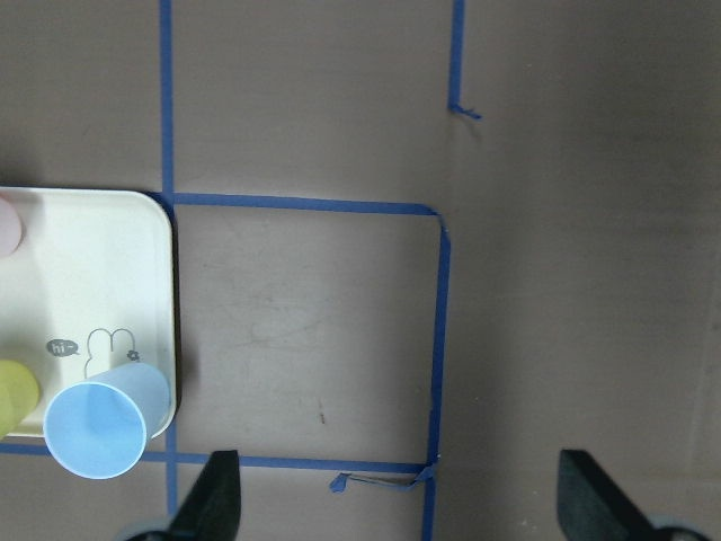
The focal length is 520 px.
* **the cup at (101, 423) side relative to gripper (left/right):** left
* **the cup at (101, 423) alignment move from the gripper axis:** 23.8 cm left, 10.3 cm down
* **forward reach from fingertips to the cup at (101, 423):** 27.3 cm
